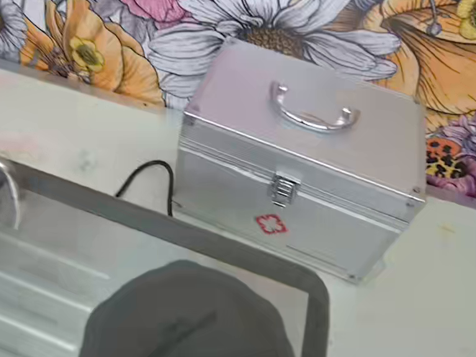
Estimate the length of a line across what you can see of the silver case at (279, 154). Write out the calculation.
Actual size ≈ 25.4 cm
Endpoints: (183, 122), (423, 203)
Apparent size = √((423 − 183)² + (203 − 122)²) = 253 px
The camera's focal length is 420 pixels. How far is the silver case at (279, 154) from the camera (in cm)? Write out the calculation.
Distance = focal length × actual size ÷ apparent size = 420 × 25.4 ÷ 253 = 42.2 cm
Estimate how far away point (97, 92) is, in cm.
69.7
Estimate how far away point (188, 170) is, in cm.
49.9
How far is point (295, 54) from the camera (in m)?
0.58
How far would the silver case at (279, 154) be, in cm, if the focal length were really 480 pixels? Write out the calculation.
Distance = focal length × actual size ÷ apparent size = 480 × 25.4 ÷ 253 = 48.2 cm
